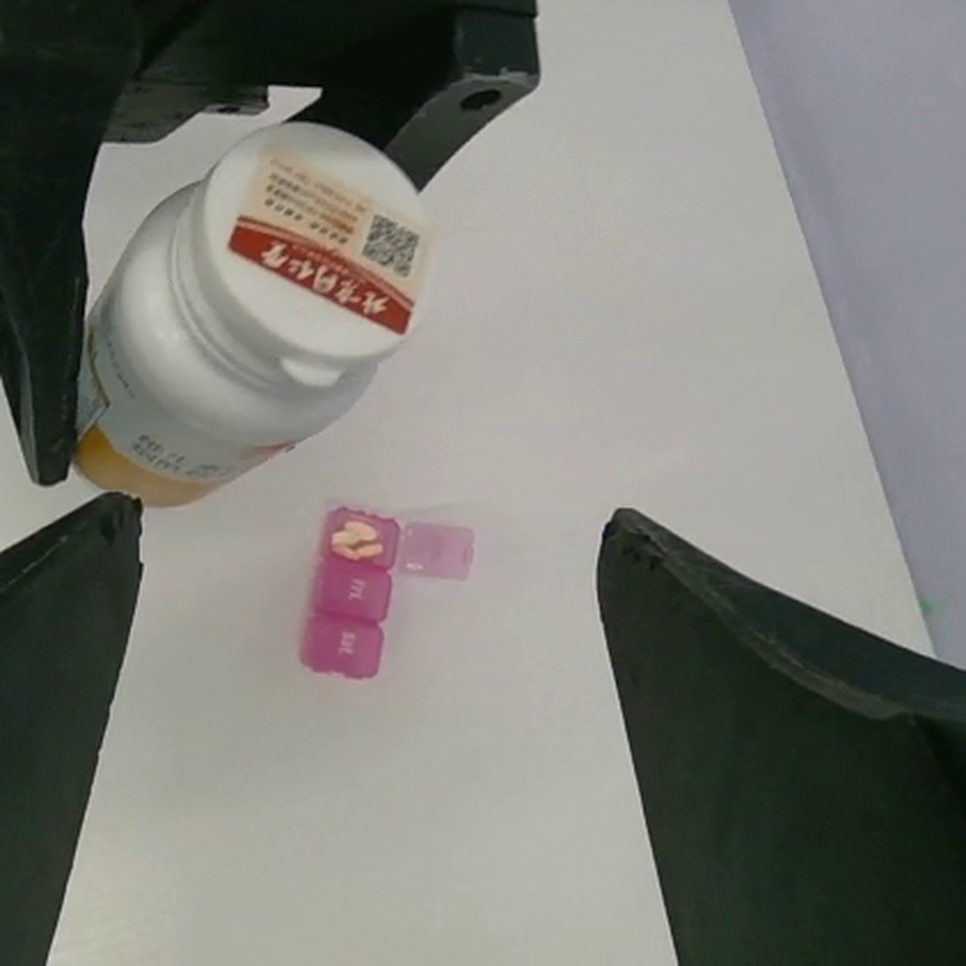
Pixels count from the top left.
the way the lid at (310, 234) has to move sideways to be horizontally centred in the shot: right.
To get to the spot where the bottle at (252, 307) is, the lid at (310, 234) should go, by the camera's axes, 0.3 inches left, 0.5 inches down and 0.3 inches back.
